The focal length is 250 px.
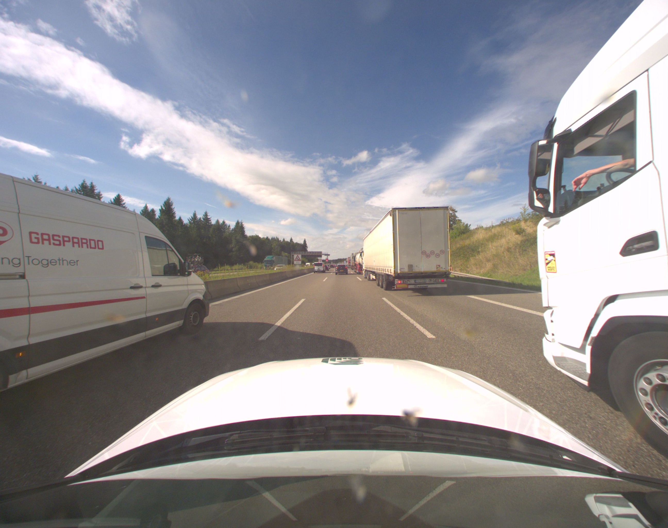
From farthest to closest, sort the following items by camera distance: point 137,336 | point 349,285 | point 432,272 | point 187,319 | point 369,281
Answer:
point 369,281 → point 349,285 → point 432,272 → point 187,319 → point 137,336

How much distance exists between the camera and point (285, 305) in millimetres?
9508

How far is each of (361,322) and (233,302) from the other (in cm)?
659

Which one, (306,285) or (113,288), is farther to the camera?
(306,285)

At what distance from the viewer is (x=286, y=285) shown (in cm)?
1874

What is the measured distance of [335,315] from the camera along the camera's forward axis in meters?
7.48

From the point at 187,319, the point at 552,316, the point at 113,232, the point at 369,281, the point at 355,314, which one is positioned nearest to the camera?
the point at 552,316

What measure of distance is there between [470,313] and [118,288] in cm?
815

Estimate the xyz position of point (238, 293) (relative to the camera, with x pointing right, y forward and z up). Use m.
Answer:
(-5.70, 14.22, -1.73)

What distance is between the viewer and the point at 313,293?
43.2ft

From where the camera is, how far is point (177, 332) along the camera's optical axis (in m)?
4.97

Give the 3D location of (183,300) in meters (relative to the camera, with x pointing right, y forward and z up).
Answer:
(-3.34, 5.39, -0.82)

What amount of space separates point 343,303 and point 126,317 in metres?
6.74

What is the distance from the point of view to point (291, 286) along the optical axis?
1831 cm

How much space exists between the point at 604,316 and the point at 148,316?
20.0 ft

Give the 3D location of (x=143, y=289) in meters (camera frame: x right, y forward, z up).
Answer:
(-3.30, 4.22, -0.45)

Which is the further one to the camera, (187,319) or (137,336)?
(187,319)

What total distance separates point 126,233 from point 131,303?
44.2 inches

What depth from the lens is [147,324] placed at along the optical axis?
4.30m

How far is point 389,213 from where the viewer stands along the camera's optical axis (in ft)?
38.4

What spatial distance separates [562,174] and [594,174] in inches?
20.8

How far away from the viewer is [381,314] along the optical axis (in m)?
7.52

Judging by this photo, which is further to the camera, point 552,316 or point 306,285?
point 306,285
